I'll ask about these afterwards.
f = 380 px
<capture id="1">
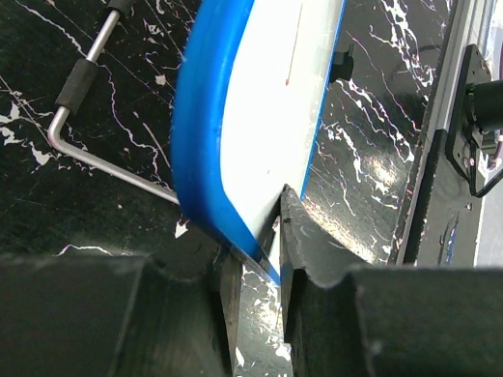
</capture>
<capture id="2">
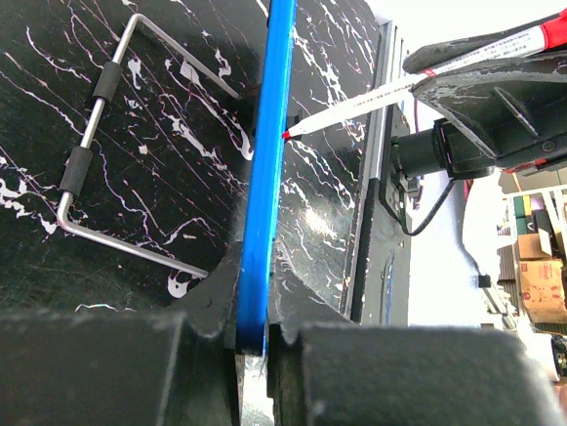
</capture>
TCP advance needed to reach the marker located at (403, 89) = 7.8 cm
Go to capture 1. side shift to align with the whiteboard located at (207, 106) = left 0.5 cm
